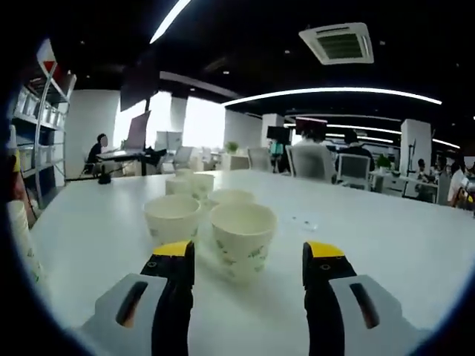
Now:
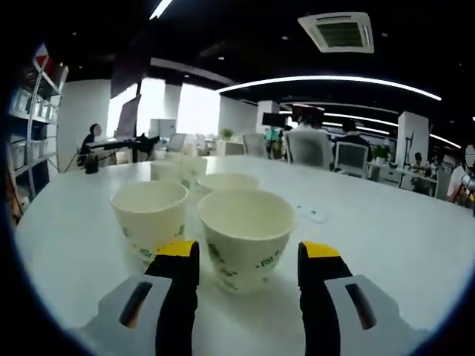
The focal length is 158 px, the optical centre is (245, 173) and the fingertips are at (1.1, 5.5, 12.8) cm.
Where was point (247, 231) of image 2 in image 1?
[248, 231]
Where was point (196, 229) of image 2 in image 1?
[207, 234]
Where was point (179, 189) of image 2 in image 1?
[192, 202]
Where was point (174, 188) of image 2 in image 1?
[188, 202]
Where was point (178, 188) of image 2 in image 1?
[192, 202]
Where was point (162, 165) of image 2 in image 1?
[175, 182]
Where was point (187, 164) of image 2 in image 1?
[197, 180]
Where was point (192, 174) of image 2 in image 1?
[202, 190]
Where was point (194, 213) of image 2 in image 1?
[205, 222]
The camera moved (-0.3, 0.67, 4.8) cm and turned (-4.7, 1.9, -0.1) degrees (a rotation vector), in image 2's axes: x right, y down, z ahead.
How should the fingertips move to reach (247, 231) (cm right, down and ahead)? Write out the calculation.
In image 1: (248, 231)
Lens distortion: too large to triangulate
Depth by eye ≈ 14.2 cm
Right of the camera ≈ 0.2 cm
Down from the camera ≈ 5.5 cm
From the fingertips = (right, down, depth) − fingertips = (0.2, 5.5, 14.2) − (1.1, 5.5, 12.8) = (-0.9, 0.0, 1.4) cm
Between the fingers? maybe
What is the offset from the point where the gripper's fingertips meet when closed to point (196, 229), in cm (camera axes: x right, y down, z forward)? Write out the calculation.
In image 1: (207, 234)
Lens distortion: small
Without the rotation = (207, 234) rotated by (4.7, -1.9, 0.1) degrees = (202, 220)
Shift in y = 220 − 229 = -9 px, too small to triangulate
Depth by eye ≈ 21.1 cm
Right of the camera ≈ -7.2 cm
Down from the camera ≈ 8.1 cm
From the fingertips = (right, down, depth) − fingertips = (-7.2, 8.1, 21.1) − (1.1, 5.5, 12.8) = (-8.3, 2.6, 8.3) cm
Between the fingers? no
